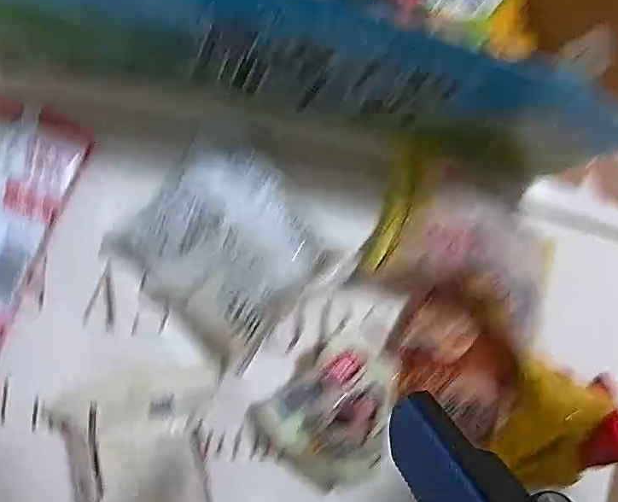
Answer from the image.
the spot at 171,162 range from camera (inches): 8.3
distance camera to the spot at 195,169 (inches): 8.3
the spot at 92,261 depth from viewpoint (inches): 7.7
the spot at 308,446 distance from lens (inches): 8.1
